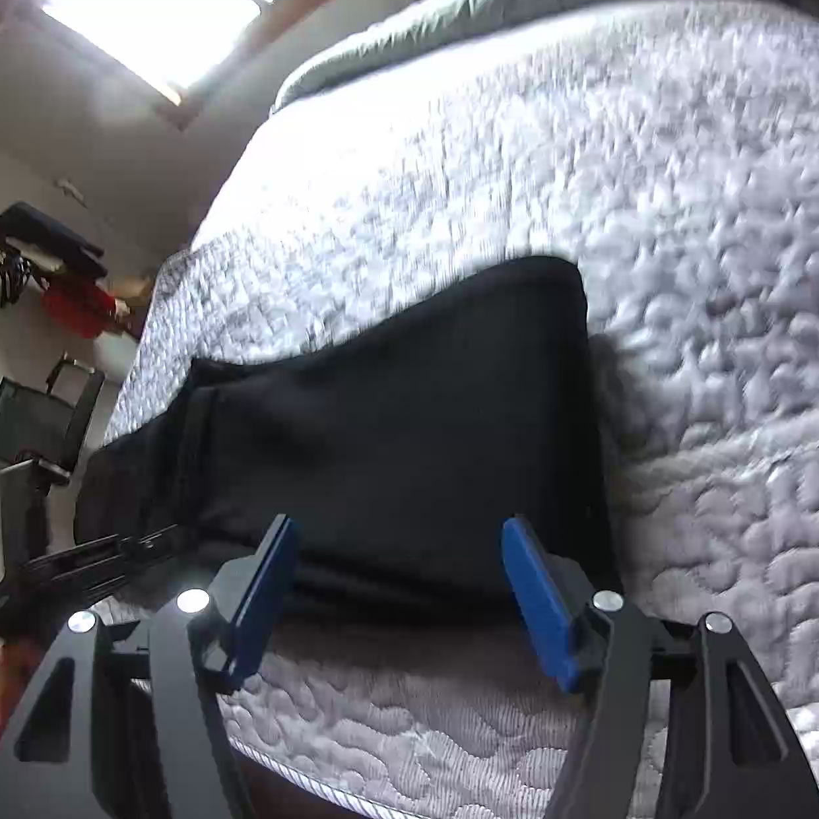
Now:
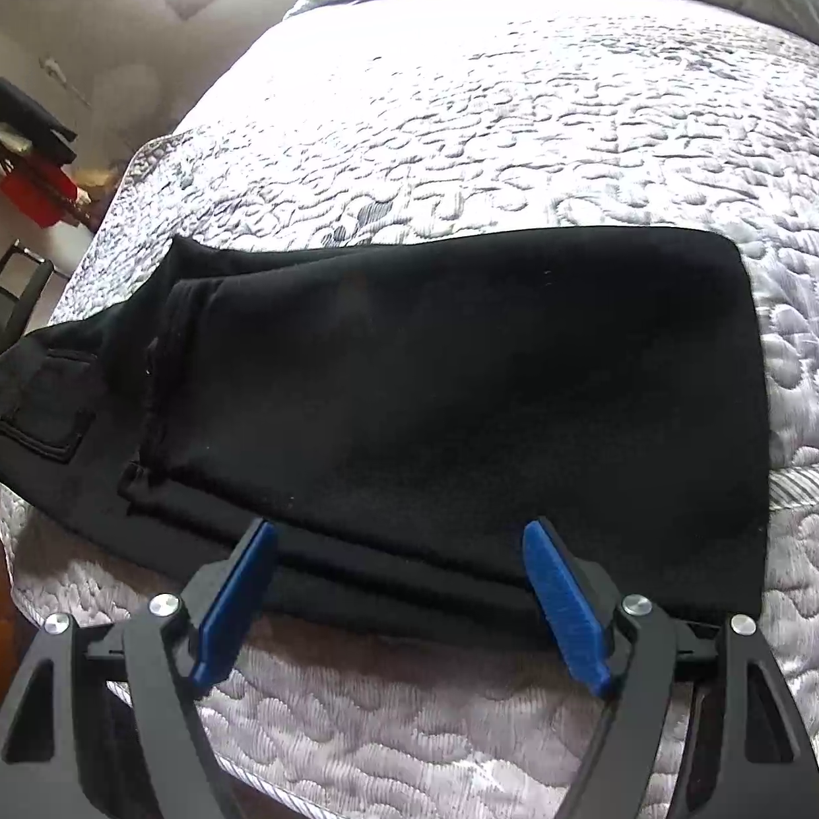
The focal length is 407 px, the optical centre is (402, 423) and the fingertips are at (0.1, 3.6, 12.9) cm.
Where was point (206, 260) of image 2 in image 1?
[219, 371]
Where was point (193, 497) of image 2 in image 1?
[224, 547]
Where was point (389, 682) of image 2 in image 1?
[353, 666]
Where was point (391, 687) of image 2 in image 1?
[354, 670]
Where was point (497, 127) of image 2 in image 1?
[419, 214]
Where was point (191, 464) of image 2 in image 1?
[217, 518]
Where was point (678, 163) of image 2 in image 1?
[560, 198]
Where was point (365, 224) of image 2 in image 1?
[329, 327]
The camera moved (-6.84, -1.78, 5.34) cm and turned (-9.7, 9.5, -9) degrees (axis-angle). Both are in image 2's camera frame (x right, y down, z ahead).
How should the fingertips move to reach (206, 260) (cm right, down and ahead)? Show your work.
Match in image 1: (219, 371)
Lens distortion: too large to triangulate
Estimated depth ≈ 22.6 cm
Right of the camera ≈ -12.7 cm
Down from the camera ≈ -10.6 cm
Offset = (right, down, depth) − fingertips = (-12.7, -10.6, 22.6) − (0.1, 3.6, 12.9) = (-12.8, -14.2, 9.7) cm
Would the fingertips close on that exact spot? no
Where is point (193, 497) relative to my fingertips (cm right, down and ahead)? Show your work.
Match in image 1: (224, 547)
Lens distortion: too large to triangulate
Estimated depth ≈ 18.9 cm
Right of the camera ≈ -10.8 cm
Down from the camera ≈ 3.9 cm
Offset = (right, down, depth) − fingertips = (-10.8, 3.9, 18.9) − (0.1, 3.6, 12.9) = (-10.9, 0.3, 6.0) cm
Would the fingertips close on that exact spot? no
